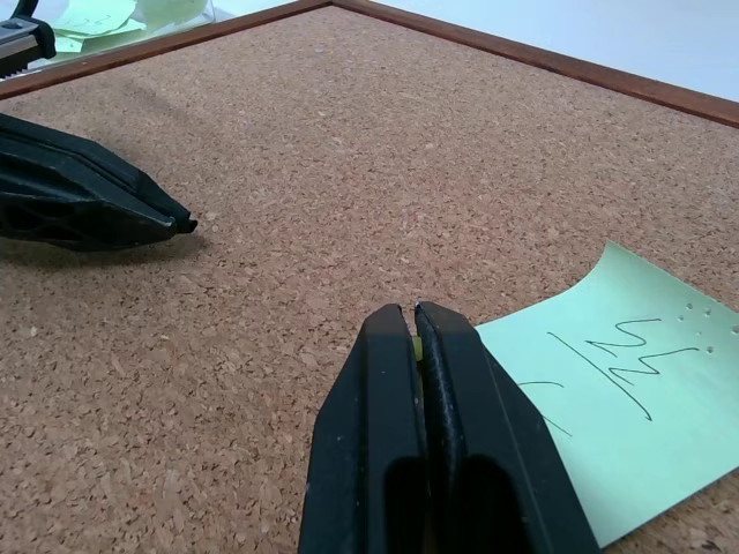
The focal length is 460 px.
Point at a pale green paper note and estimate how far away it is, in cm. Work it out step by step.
Location: (625, 358)
Edges: (583, 280), (702, 487)
Apparent span = sqrt((702 - 583)**2 + (487 - 280)**2) = 239 px
Actual span ~ 5.3 cm
Distance = focal length * actual span / apparent span = 460 * 5.3 / 239 = 10.2 cm
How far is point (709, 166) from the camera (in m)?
0.156
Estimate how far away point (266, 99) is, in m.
0.206
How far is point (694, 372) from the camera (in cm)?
9.9
